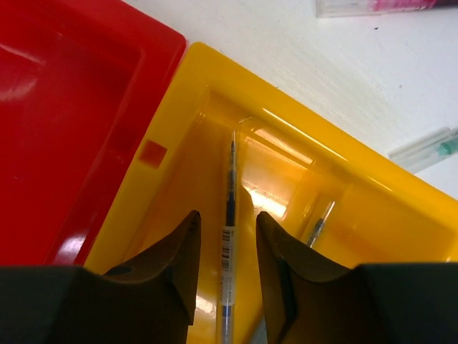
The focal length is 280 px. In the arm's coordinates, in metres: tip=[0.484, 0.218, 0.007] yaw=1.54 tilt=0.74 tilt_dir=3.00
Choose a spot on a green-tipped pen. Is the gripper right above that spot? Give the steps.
Green-tipped pen: at (429, 147)
Going straight down, the gripper lands at: (227, 214)
Error right in the picture: about 0.127 m
Error up in the picture: about 0.035 m
Picture right, in the arm's axes = (cos(yaw), sin(yaw)) = (cos(1.54), sin(1.54)) = (0.031, 1.000)
Picture up, in the arm's axes = (-sin(yaw), cos(yaw)) = (-1.000, 0.031)
Move = error right * picture right + error up * picture up = 0.127 * (0.031, 1.000) + 0.035 * (-1.000, 0.031) = (-0.031, 0.128) m
Target = tip + move = (0.484, 0.218) + (-0.031, 0.128) = (0.453, 0.346) m
Length of the move = sqrt((-0.031)^2 + 0.128^2) = 0.132 m
Lined up (within 0.02 m)? 0.132 >= 0.02, so no
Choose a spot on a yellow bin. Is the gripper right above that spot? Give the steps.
Yellow bin: at (300, 137)
Going straight down, the gripper lands at: (227, 214)
Error right in the picture: about 0.019 m
Error up in the picture: about 0.041 m
Picture right, in the arm's axes = (cos(yaw), sin(yaw)) = (cos(1.54), sin(1.54)) = (0.031, 1.000)
Picture up, in the arm's axes = (-sin(yaw), cos(yaw)) = (-1.000, 0.031)
Move = error right * picture right + error up * picture up = 0.019 * (0.031, 1.000) + 0.041 * (-1.000, 0.031) = (-0.040, 0.020) m
Target = tip + move = (0.484, 0.218) + (-0.040, 0.020) = (0.444, 0.238) m
Length of the move = sqrt((-0.040)^2 + 0.020^2) = 0.045 m
Lined up (within 0.02 m)? 0.045 >= 0.02, so no
